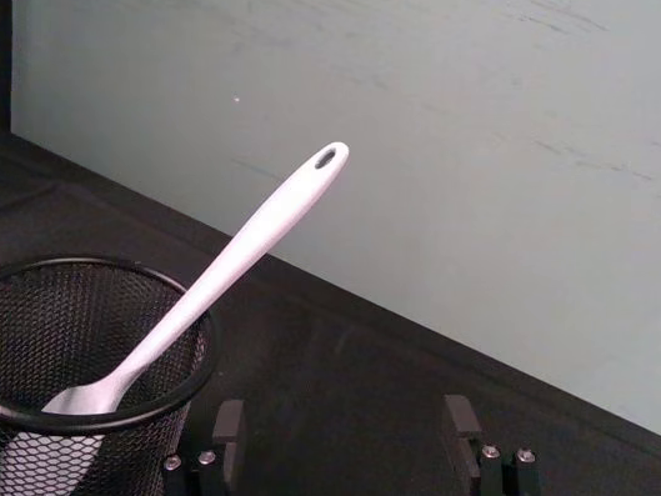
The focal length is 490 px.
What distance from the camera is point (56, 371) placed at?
0.678 ft

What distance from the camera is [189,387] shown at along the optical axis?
0.161 meters

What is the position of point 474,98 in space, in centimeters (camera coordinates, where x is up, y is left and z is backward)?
(19.4, -18.5, -63.7)

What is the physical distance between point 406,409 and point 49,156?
38.7 cm

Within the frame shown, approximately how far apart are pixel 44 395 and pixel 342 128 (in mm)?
559

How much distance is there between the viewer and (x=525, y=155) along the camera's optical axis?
0.649 metres

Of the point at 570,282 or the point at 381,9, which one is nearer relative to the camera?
the point at 381,9

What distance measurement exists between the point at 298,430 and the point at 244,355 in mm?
64

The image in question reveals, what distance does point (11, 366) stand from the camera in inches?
7.46

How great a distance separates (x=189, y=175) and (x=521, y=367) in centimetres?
60.6

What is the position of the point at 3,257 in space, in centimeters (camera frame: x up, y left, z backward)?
(-0.7, 22.7, -33.0)

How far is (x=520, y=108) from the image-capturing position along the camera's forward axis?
62.7cm

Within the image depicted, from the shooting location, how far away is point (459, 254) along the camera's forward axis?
2.377 ft

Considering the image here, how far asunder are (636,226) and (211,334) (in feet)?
2.115

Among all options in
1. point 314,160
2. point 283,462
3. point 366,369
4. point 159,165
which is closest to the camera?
point 314,160

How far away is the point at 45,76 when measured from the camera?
79.7 centimetres

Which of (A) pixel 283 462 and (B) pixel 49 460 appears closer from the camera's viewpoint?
(B) pixel 49 460

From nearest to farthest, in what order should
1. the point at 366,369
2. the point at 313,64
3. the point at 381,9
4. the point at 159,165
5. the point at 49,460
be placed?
the point at 49,460
the point at 366,369
the point at 381,9
the point at 313,64
the point at 159,165

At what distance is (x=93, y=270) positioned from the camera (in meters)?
0.196

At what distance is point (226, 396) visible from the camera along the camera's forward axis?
0.300 meters

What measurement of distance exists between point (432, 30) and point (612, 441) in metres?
0.490

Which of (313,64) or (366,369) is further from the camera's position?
(313,64)

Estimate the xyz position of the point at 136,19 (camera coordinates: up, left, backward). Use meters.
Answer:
(0.345, 0.292, -0.714)
